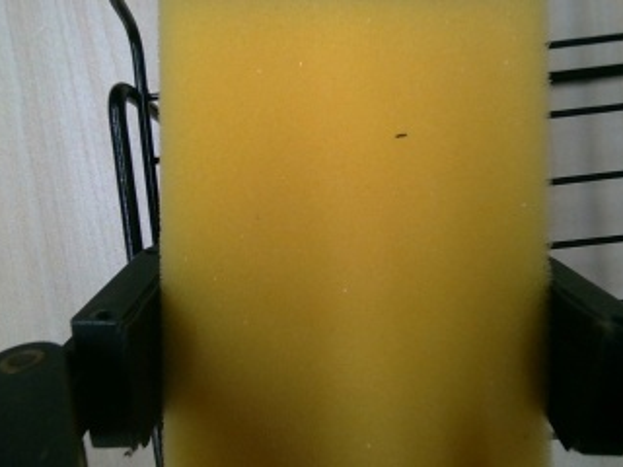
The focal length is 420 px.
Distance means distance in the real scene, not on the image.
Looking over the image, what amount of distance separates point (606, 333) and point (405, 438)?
33 millimetres

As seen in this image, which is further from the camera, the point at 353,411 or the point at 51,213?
the point at 51,213

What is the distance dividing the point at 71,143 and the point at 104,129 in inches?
0.52

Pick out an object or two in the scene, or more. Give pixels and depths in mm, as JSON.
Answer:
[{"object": "sponge", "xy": [353, 195], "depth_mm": 61}]

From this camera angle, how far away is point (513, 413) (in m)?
0.067

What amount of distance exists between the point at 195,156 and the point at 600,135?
147mm

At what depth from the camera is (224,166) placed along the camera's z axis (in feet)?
0.204

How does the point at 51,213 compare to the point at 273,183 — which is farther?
the point at 51,213

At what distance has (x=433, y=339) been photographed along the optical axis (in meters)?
0.062

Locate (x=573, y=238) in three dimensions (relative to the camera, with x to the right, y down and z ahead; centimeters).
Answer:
(9.2, 0.2, 15.1)

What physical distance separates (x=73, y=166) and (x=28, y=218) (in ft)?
0.084

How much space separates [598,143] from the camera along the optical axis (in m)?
0.150

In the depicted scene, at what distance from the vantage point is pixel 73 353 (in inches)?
2.39

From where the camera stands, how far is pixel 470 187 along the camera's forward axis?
0.204ft

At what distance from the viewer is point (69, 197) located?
149 millimetres

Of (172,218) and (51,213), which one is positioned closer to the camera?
(172,218)

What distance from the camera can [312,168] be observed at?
0.199 feet

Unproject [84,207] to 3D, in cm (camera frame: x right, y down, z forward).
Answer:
(-8.2, -1.0, 14.9)
